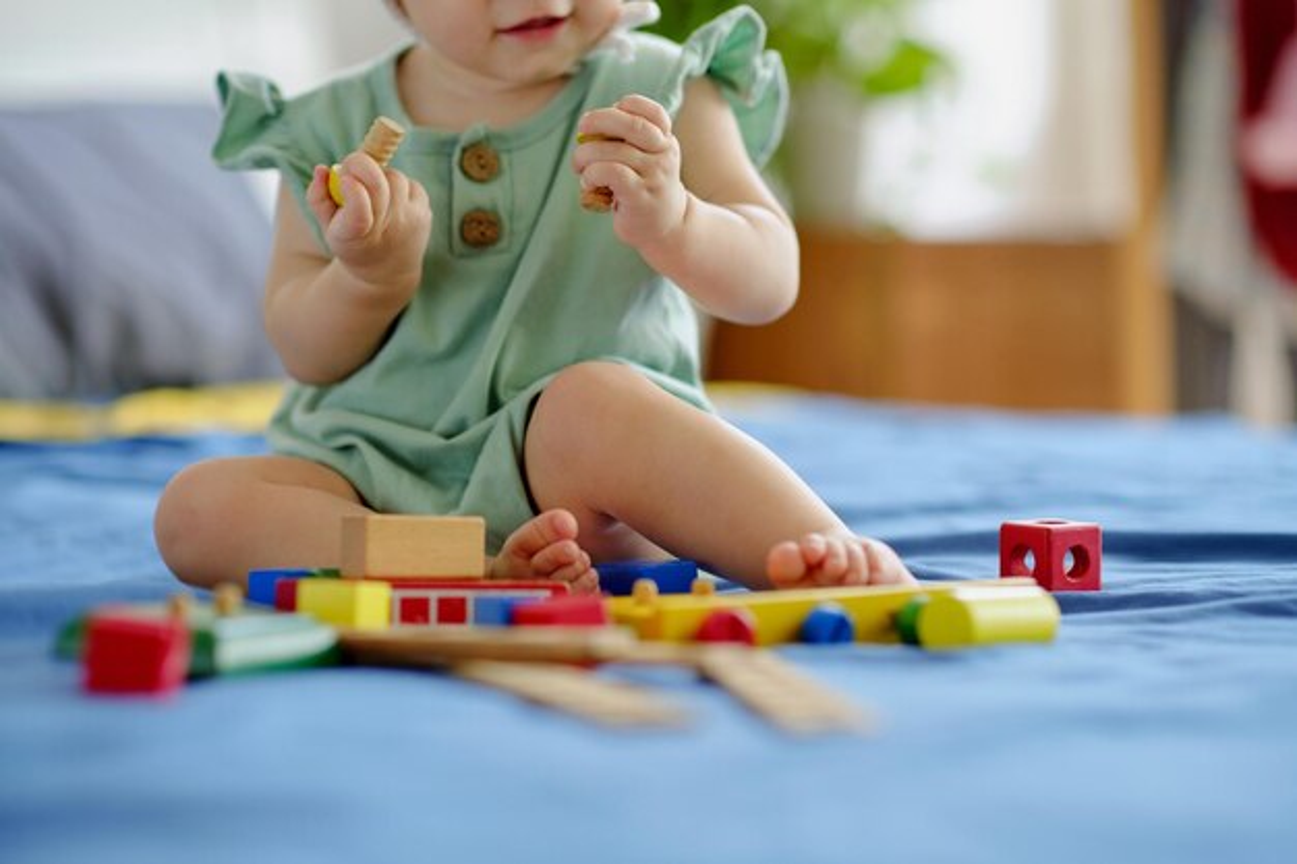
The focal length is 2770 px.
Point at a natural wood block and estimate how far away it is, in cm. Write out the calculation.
Position in the image: (415, 545)
Edges: (342, 545), (485, 548)
Span in the image = sqrt((485 - 342)^2 + (548 - 545)^2) = 143 px
True span ≈ 6.5 cm
Distance = focal length * true span / span in the image = 2770 * 6.5 / 143 = 125.9 cm
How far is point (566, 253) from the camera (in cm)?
159.8
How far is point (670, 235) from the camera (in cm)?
143.1
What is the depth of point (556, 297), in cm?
159.2
